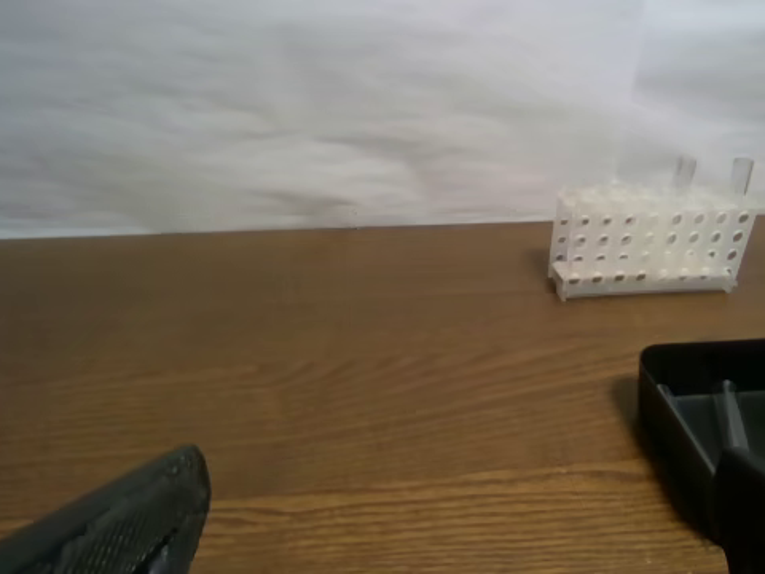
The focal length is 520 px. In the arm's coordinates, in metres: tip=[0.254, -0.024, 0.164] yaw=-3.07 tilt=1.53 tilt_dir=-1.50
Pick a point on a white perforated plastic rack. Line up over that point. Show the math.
White perforated plastic rack: pixel (646, 239)
Going straight down, the gripper lands: below the image
Gap right in the image ≈ 0.165 m
Gap up in the image ≈ 0.375 m
Image right, in the arm's axes = (cos(yaw), sin(yaw)) = (cos(-3.07), sin(-3.07)) = (-0.997, -0.072)
Image up, in the arm's axes = (-sin(yaw), cos(yaw)) = (0.072, -0.997)
Move = gap right × image right + gap up × image up = 0.165 × (-0.997, -0.072) + 0.375 × (0.072, -0.997) = (-0.138, -0.386) m
New position = tip + move = (0.254, -0.024) + (-0.138, -0.386) = (0.116, -0.410) m
Length of the move = √((-0.138)² + (-0.386)²) = 0.410 m
Lined up already (within 0.02 m)? 0.410 ≥ 0.02, so no
